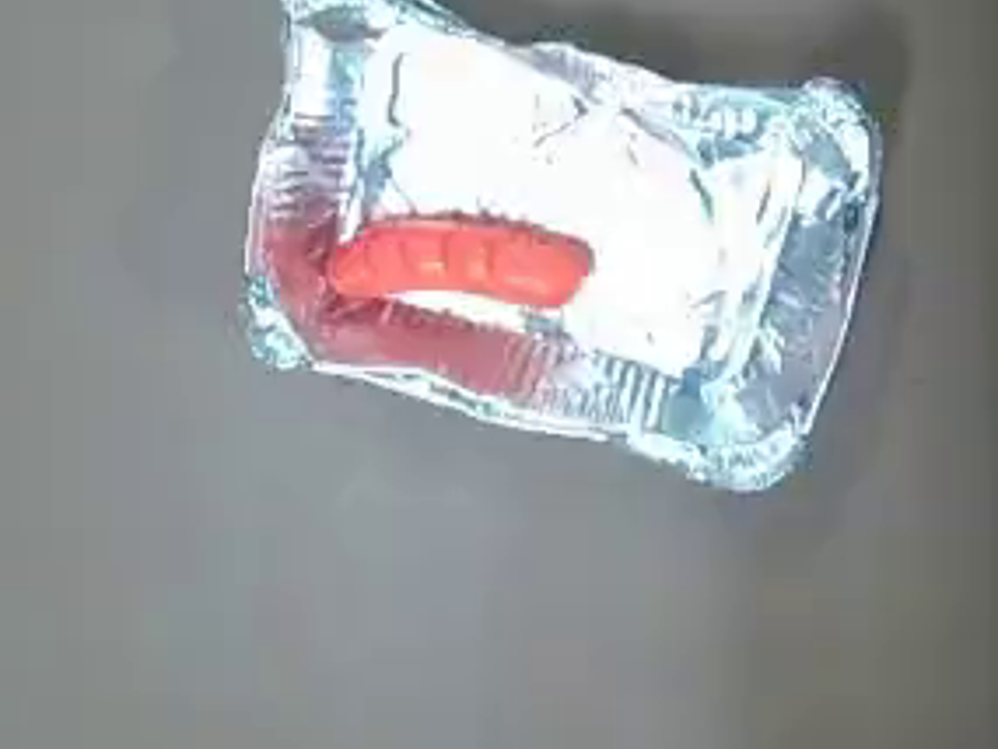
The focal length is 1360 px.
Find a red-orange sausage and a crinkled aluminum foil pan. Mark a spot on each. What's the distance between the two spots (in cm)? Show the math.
Red-orange sausage: at (453, 260), depth ≈ 53.1 cm
Crinkled aluminum foil pan: at (681, 344), depth ≈ 53.7 cm
Difference in the image plane ≈ 9.5 cm
Depth difference = 53.7 - 53.1 = 0.6 cm
Total distance = √(difference in the image plane² + depth difference²) = √(9.5² + 0.6²) = 9.5 cm
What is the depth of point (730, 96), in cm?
47.5
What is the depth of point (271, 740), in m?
0.608
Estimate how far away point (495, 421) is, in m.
0.566
